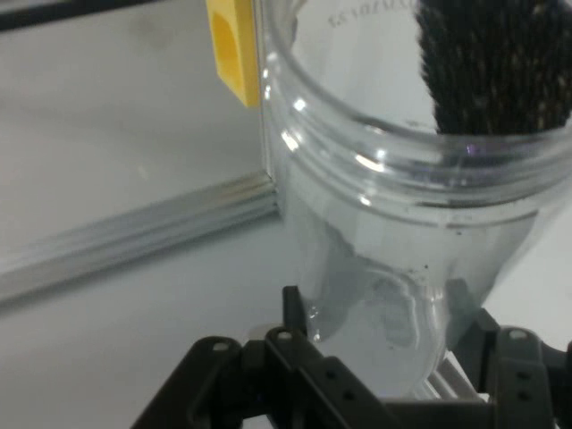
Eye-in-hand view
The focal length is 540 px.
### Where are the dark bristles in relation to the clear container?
At its open top, beyond the near rim.

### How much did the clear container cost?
The photo can't tell that.

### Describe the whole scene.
A clear, round container with a ridged rim is held close to the camera, between the black jaws of a gripper. Dark bristles show at its open top, and a yellow object is beside it. Behind are pale grey and white surfaces with a silvery metal rail running across the left side.

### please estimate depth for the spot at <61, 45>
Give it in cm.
150.2 centimetres

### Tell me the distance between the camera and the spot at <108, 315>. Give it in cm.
82.7 centimetres

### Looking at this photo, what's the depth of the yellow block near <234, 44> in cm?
88.9 centimetres

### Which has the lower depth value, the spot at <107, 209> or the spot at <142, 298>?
The spot at <142, 298>

